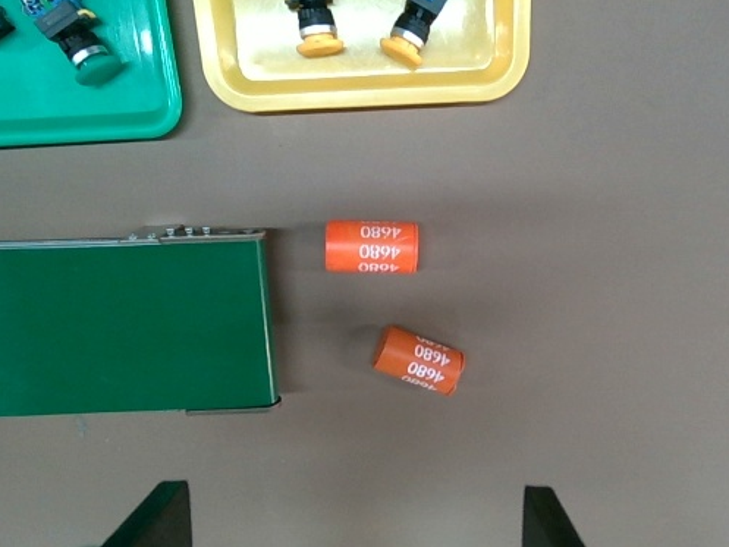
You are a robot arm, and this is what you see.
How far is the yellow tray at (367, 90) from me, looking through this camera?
47.8 centimeters
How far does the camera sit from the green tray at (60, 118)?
50.4 centimeters
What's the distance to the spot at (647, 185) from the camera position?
51.5 centimeters
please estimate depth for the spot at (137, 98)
50.0 centimeters
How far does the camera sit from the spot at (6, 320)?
48.1 centimeters
